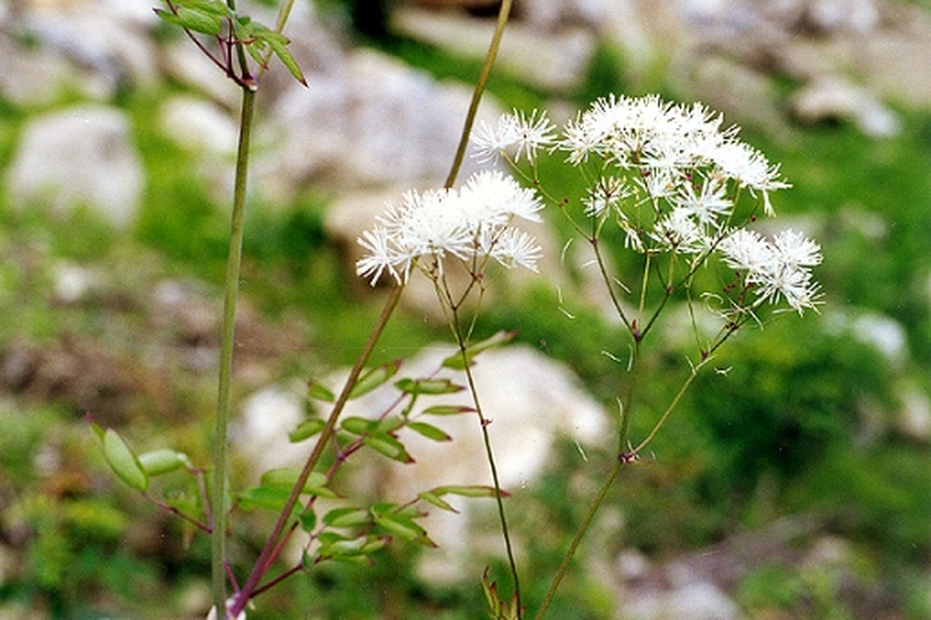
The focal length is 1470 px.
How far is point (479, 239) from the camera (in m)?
0.24
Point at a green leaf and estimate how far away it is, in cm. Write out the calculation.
Location: (293, 478)
Edge pixels: (263, 476), (337, 496)
Apparent span = √((337 − 263)² + (496 − 476)²) = 77 px
Real span ≈ 1.6 cm
Depth = focal length × real span / apparent span = 1470 × 1.6 / 77 = 30.5 cm
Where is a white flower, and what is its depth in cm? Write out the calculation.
Location: (452, 228)
Edge pixels: (357, 263), (541, 206)
Apparent span = √((541 − 357)² + (263 − 206)²) = 193 px
Real span ≈ 3.2 cm
Depth = focal length × real span / apparent span = 1470 × 3.2 / 193 = 24.4 cm
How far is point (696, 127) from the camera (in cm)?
25.1
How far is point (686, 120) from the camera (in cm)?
25.3
